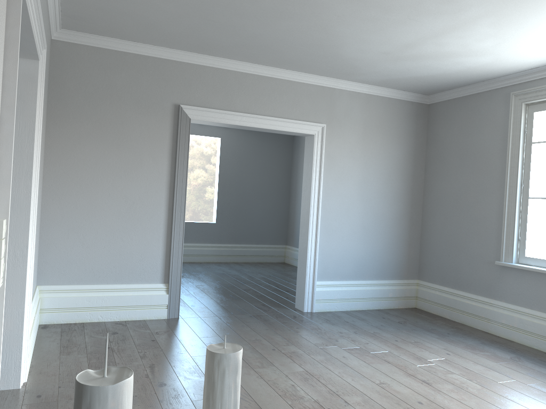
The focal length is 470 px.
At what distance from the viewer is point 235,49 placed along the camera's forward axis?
466 cm

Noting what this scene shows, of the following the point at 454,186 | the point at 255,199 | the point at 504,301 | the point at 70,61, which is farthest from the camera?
the point at 255,199

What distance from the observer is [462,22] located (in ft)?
12.0

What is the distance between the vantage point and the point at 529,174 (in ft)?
15.8

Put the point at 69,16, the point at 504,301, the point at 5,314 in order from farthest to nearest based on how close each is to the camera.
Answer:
the point at 504,301 > the point at 69,16 > the point at 5,314

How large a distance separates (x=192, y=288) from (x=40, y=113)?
3852mm

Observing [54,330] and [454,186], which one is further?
[454,186]

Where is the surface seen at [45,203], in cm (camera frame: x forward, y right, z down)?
(440, -212, 2)

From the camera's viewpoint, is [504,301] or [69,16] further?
[504,301]

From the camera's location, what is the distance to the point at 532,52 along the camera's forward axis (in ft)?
13.9

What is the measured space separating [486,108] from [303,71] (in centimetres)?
210

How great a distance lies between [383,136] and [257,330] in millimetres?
2882

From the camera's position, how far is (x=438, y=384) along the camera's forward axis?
11.4 ft

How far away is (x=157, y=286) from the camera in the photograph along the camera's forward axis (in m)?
4.82

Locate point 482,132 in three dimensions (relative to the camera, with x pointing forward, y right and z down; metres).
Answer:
(5.33, 2.37, -0.77)

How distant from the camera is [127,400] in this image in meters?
0.23

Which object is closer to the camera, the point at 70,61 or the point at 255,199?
the point at 70,61

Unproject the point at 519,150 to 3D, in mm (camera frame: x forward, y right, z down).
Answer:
(4874, 2537, -526)

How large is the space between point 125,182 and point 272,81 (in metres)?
1.95

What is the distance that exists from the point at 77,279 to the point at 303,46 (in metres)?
3.09

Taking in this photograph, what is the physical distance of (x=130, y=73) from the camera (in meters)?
4.67

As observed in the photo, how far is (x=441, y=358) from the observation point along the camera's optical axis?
13.4 feet

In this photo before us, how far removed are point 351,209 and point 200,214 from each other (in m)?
6.40
